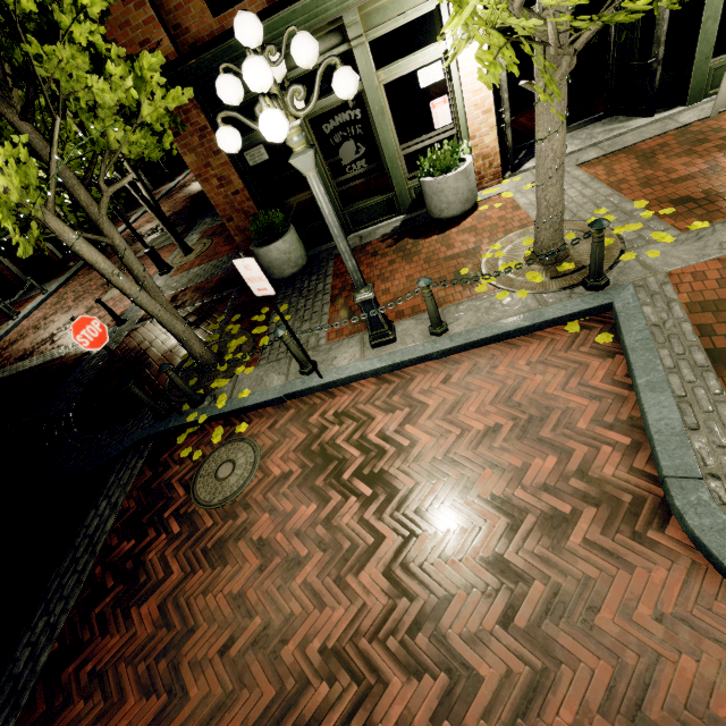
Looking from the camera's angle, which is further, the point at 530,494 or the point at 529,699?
the point at 530,494

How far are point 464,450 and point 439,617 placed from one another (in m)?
1.50

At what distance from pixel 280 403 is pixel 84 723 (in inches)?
143

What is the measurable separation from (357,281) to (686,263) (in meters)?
3.90

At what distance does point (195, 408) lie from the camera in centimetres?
584

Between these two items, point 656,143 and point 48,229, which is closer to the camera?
point 48,229

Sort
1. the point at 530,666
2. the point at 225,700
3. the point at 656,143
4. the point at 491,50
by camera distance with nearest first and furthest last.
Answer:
the point at 491,50 < the point at 530,666 < the point at 225,700 < the point at 656,143

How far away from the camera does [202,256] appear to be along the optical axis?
11711 millimetres

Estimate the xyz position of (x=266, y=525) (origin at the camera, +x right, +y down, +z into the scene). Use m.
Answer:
(-1.08, 1.80, 4.02)

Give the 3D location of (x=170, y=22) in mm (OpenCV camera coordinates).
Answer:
(-3131, -5550, 5910)

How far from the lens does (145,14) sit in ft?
18.6

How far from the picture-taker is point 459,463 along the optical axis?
371 cm

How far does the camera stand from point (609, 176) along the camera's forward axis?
20.6ft

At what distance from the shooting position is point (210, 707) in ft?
9.88

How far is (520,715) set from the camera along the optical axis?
92.7 inches

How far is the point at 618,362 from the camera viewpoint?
3.86 meters

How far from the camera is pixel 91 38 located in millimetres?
3293

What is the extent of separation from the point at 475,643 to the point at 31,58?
21.0 ft

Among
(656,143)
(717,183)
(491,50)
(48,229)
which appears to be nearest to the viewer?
(491,50)

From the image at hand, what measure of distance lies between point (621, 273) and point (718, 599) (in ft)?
11.6

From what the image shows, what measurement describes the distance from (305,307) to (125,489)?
4051 mm

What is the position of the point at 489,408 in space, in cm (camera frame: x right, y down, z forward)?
(140, 51, 403)
